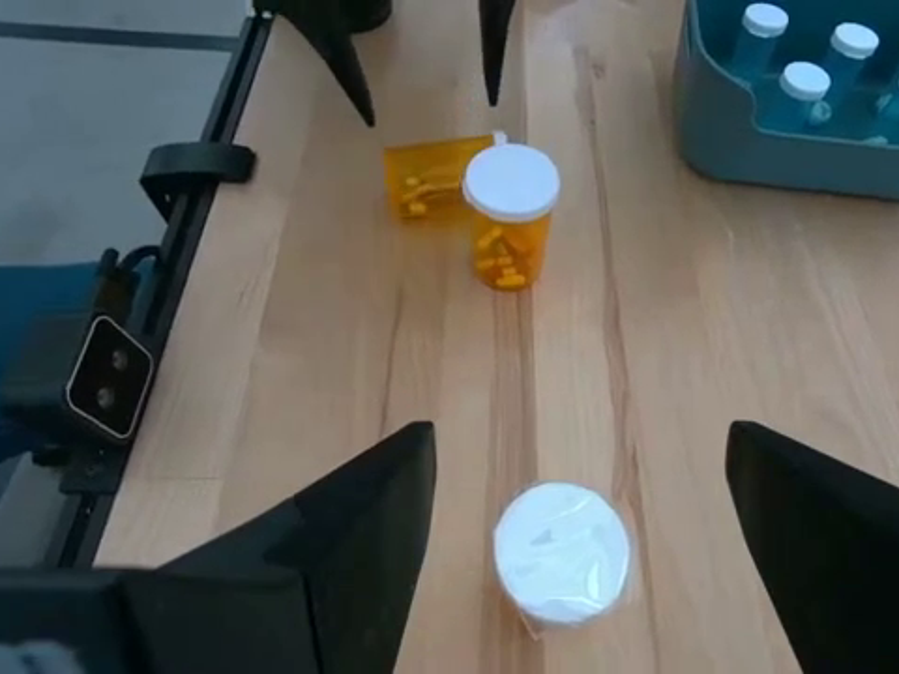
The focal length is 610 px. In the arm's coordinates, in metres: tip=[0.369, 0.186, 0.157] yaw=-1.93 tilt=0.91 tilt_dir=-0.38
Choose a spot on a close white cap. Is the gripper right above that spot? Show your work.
Close white cap: at (562, 545)
Going straight down, the gripper lands at: (545, 560)
Offset right in the picture ≈ 0.006 m
Offset up in the picture ≈ 0.004 m
Picture right, in the arm's axes = (cos(yaw), sin(yaw)) = (cos(-1.93), sin(-1.93)) = (-0.352, -0.936)
Picture up, in the arm's axes = (-sin(yaw), cos(yaw)) = (0.936, -0.352)
Move = offset right × picture right + offset up × picture up = 0.006 × (-0.352, -0.936) + 0.004 × (0.936, -0.352) = (0.002, -0.007) m
Goal = tip + move = (0.369, 0.186) + (0.002, -0.007) = (0.371, 0.179) m
Distance to move = √(0.002² + (-0.007)²) = 0.007 m
Lined up (within 0.02 m)? 0.007 < 0.02, so yes
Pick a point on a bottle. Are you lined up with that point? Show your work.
Bottle: at (753, 40)
Going straight down, the gripper lands at: (545, 560)
Offset right in the picture ≈ 0.137 m
Offset up in the picture ≈ 0.315 m
Picture right, in the arm's axes = (cos(yaw), sin(yaw)) = (cos(-1.93), sin(-1.93)) = (-0.352, -0.936)
Picture up, in the arm's axes = (-sin(yaw), cos(yaw)) = (0.936, -0.352)
Move = offset right × picture right + offset up × picture up = 0.137 × (-0.352, -0.936) + 0.315 × (0.936, -0.352) = (0.247, -0.239) m
Goal = tip + move = (0.369, 0.186) + (0.247, -0.239) = (0.616, -0.053) m
Distance to move = √(0.247² + (-0.239)²) = 0.344 m
Lined up (within 0.02 m)? 0.344 ≥ 0.02, so no
